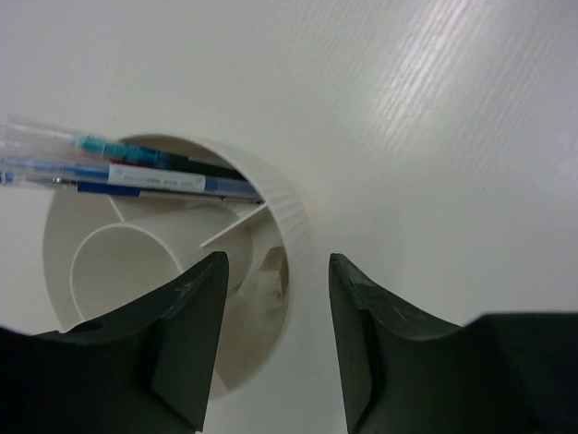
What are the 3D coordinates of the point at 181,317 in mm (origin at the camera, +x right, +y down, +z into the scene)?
(-27, 25, 90)

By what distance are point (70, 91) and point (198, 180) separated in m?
0.183

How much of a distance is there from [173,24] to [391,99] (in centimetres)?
16.7

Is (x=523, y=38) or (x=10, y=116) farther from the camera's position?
(x=10, y=116)

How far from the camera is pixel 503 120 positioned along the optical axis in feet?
0.728

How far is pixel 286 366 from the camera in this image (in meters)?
0.276

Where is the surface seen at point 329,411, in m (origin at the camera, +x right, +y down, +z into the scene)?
(0.031, 0.149, 0.273)

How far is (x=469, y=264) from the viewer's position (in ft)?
0.776

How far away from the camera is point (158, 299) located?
3.75 inches

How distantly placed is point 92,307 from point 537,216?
10.46 inches

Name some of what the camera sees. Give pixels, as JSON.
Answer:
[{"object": "tub", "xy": [294, 226]}]

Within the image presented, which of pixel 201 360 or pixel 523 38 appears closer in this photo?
pixel 201 360

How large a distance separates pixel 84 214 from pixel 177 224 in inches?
2.17

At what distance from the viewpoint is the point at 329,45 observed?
0.790 feet

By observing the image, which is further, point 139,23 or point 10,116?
point 10,116

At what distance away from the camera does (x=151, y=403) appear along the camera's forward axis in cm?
7.2

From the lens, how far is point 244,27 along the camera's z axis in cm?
25.3

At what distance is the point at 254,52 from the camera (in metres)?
0.253
